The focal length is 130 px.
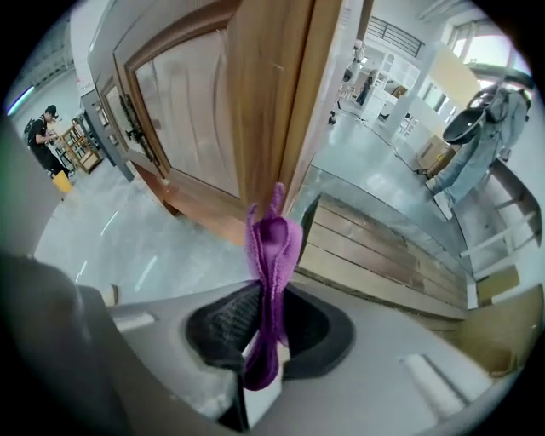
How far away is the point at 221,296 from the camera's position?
0.233ft

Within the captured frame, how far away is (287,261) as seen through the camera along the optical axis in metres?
0.108

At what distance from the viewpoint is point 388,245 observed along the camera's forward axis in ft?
1.683

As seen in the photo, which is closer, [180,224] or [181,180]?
[181,180]

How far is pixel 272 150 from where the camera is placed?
0.384ft

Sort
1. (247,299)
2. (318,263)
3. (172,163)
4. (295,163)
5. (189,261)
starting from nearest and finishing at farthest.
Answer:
(247,299)
(295,163)
(172,163)
(318,263)
(189,261)

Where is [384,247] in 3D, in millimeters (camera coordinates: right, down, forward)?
(543, 152, 506)

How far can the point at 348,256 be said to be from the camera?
0.469 m

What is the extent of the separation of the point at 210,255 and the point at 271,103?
0.687 metres

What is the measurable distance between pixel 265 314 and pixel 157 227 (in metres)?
0.846

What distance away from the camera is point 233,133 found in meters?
0.118

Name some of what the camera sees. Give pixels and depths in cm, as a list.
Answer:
- purple cloth [272, 247]: 11.1 cm
- wooden sink cabinet [264, 102]: 8.3 cm

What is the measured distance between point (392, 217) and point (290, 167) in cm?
75.3

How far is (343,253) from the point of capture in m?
0.474

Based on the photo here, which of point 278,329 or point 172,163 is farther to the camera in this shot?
point 172,163

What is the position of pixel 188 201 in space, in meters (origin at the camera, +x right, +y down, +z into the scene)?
(-0.422, -0.075, 0.576)

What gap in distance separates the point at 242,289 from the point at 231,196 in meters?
0.169

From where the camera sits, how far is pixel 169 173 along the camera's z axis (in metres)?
0.249
